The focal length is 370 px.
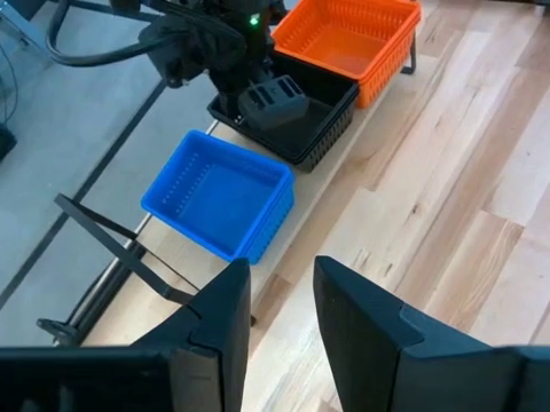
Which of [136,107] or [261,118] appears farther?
[136,107]

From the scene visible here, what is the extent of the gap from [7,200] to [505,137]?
2.624 meters

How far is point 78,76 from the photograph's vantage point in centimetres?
250.3

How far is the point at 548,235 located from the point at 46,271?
2069 millimetres

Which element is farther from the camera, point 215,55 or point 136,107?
point 136,107

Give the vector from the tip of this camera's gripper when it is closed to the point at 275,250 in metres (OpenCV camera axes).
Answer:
(-0.002, 0.032, 0.330)

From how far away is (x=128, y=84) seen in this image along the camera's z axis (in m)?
2.247

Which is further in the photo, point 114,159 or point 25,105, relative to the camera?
point 25,105

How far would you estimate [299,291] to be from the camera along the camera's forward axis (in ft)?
1.471

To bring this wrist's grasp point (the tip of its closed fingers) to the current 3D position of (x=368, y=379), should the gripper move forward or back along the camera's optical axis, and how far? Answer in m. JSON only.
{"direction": "back", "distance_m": 0.039}

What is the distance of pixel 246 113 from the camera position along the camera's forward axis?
31.9 cm

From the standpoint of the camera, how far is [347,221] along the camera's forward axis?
1.532 ft

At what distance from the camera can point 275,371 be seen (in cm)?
41.8

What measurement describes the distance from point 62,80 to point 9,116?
50.3 centimetres

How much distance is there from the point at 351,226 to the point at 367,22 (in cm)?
26.3

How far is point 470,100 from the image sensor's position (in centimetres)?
48.2

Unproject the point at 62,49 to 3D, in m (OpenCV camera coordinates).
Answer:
(-1.650, -1.215, 2.750)

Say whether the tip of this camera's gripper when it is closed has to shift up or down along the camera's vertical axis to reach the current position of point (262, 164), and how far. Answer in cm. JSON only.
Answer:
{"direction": "up", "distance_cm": 6.7}

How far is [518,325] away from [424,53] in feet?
1.216

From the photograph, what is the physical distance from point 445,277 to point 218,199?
10.88 inches

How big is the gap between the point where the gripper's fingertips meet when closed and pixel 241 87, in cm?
26.8

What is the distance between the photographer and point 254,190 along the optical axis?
0.467 m

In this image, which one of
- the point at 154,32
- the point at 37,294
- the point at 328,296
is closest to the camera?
the point at 328,296

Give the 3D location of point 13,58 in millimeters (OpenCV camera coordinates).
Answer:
(-2009, -1131, 2683)

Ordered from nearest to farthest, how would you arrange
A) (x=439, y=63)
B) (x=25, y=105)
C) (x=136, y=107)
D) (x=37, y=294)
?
(x=439, y=63) < (x=37, y=294) < (x=136, y=107) < (x=25, y=105)

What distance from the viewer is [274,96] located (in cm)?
32.0

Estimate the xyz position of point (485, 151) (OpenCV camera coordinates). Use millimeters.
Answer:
(243, -63, 448)
